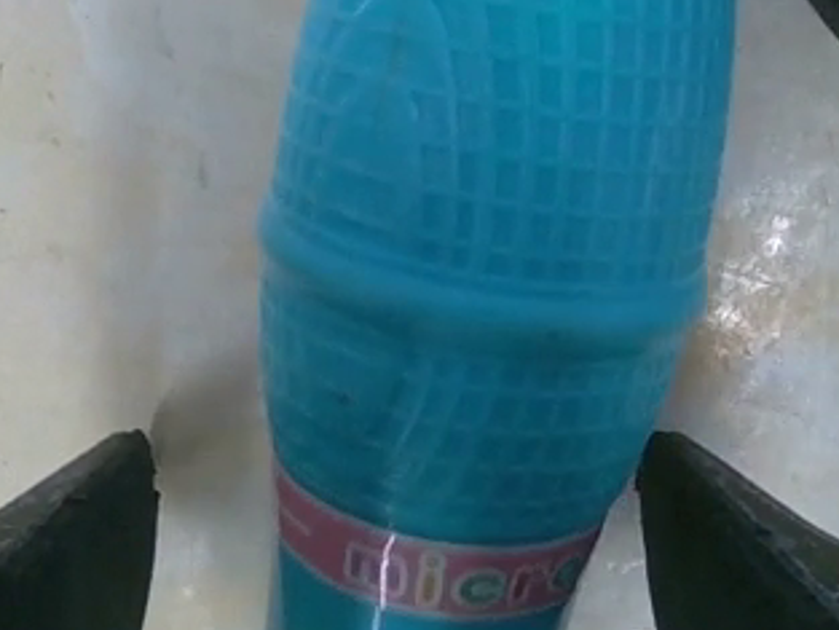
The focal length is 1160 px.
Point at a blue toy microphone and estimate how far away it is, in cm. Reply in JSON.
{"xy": [489, 215], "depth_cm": 9.9}
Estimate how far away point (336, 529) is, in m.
0.114
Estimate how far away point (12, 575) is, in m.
0.095
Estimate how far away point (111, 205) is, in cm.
14.2
